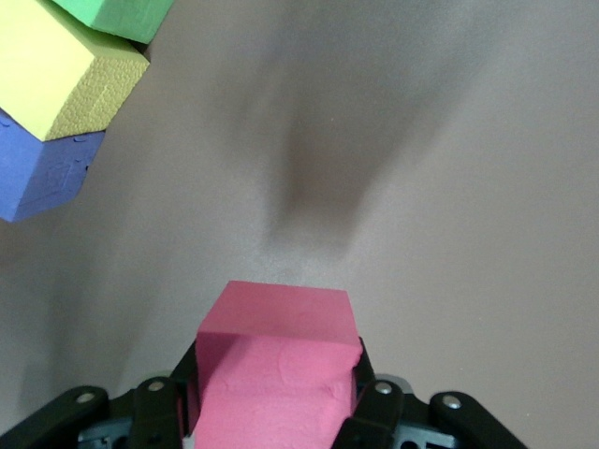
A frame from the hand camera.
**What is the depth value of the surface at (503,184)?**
24.3 cm

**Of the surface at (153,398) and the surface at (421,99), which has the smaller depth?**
The surface at (153,398)

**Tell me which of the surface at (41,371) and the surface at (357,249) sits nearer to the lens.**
The surface at (357,249)

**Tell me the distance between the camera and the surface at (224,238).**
27.4 cm

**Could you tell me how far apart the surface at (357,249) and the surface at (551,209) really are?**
13.5 cm

